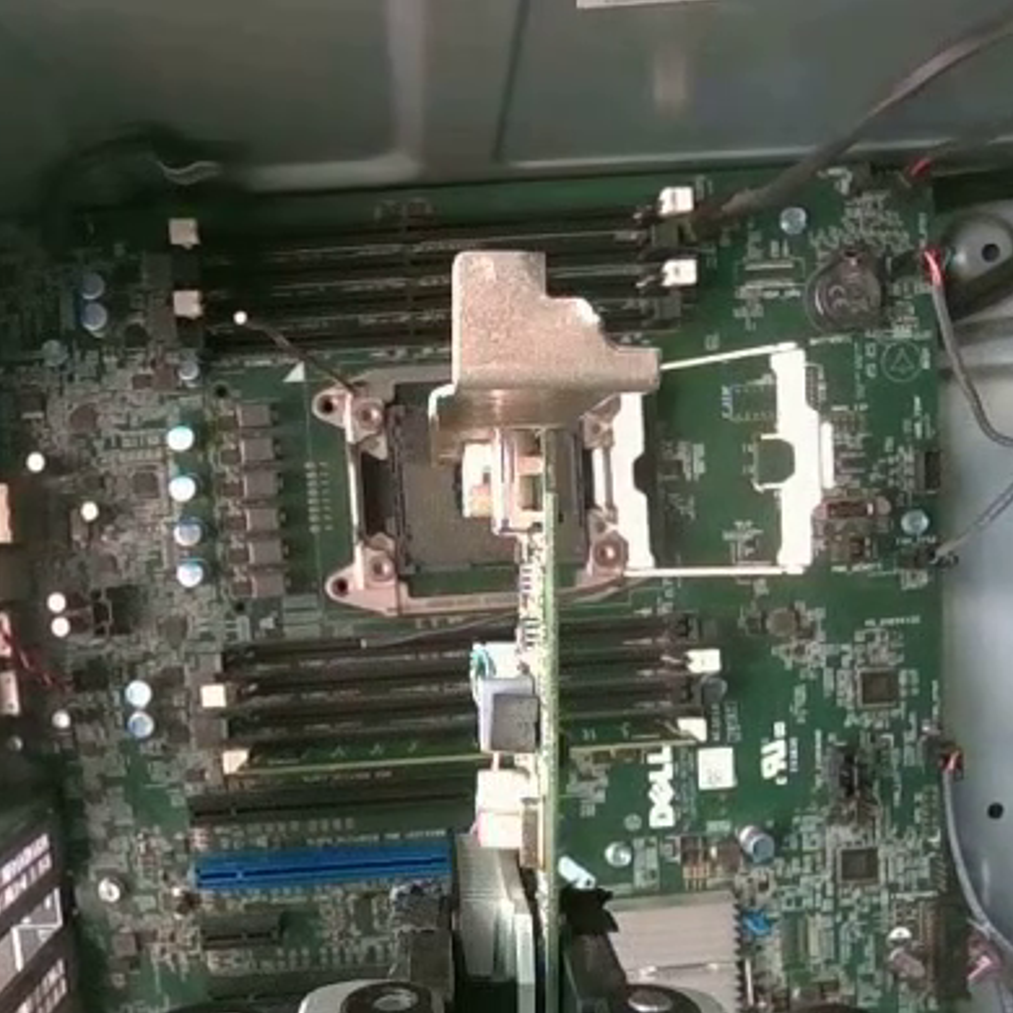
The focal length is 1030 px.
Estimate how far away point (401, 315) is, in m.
0.31
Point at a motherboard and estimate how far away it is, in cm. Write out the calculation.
Pixel: (271, 603)
Opposite edges: (30, 626), (938, 592)
Size in the image = √((938 - 30)² + (626 - 592)²) = 909 px
Actual size ≈ 28.6 cm
Depth = focal length · actual size / size in the image = 1030 · 28.6 / 909 = 32.4 cm
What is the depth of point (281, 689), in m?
0.32
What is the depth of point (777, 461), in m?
0.32
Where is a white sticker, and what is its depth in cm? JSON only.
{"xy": [715, 767], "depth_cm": 32.8}
